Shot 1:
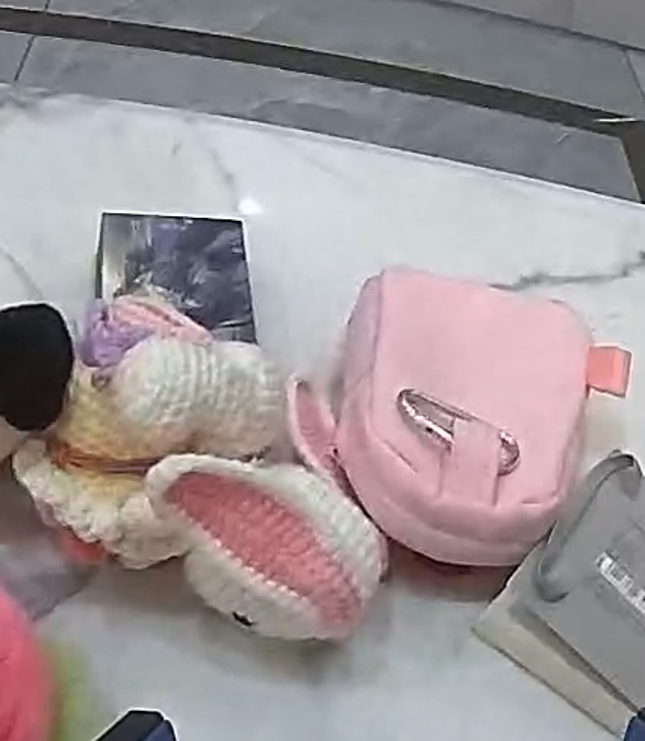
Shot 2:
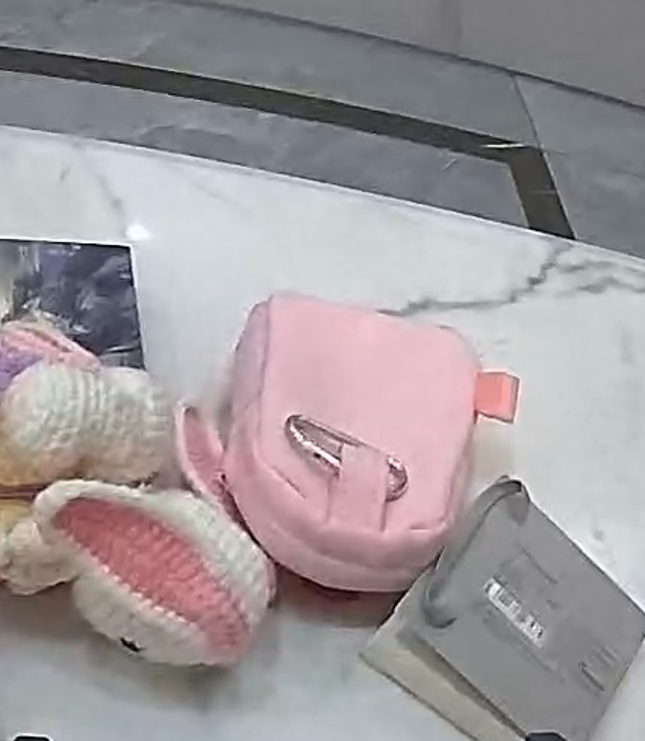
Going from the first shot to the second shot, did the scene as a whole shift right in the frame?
no
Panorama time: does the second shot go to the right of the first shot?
yes
